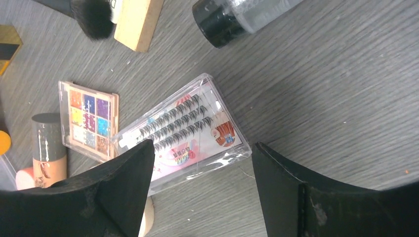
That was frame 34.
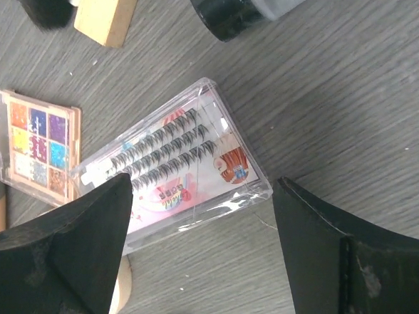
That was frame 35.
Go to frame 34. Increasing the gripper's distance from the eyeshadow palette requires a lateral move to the right.
